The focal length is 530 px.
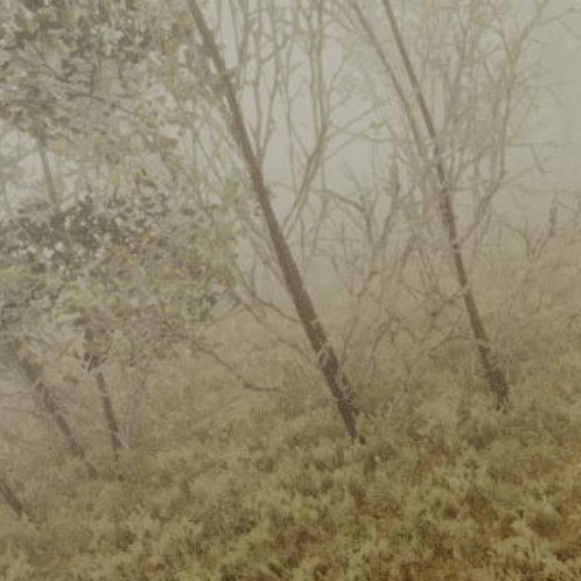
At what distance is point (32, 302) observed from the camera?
7424mm

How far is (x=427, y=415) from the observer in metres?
6.23

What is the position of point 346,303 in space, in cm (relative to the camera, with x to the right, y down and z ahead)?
(123, 31, 1112)

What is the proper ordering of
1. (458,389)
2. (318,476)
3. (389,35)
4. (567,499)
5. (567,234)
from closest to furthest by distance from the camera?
(567,499), (567,234), (318,476), (458,389), (389,35)

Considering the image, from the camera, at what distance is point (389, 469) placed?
5593 mm

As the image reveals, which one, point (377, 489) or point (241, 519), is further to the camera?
point (241, 519)

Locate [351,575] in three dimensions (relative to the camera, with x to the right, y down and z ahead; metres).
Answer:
(0.52, 2.41, 4.25)

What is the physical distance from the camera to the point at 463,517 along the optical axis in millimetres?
4857

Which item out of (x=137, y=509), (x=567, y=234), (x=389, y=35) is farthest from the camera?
(x=389, y=35)

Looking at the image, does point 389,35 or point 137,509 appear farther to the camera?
point 389,35

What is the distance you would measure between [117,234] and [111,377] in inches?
218

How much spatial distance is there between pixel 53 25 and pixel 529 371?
22.2 feet

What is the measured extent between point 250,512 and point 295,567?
87 cm

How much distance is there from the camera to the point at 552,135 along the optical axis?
23471mm

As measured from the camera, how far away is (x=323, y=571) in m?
5.01

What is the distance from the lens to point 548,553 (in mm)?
3964

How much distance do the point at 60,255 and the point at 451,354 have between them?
228 inches

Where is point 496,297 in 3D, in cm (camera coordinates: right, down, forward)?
(364, 13, 895)

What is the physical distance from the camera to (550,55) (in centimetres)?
1813

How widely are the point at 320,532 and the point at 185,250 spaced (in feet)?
14.9

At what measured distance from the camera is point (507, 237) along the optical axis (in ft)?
40.1

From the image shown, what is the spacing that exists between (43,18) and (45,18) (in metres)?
0.02

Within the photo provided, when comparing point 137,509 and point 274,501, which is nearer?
point 274,501
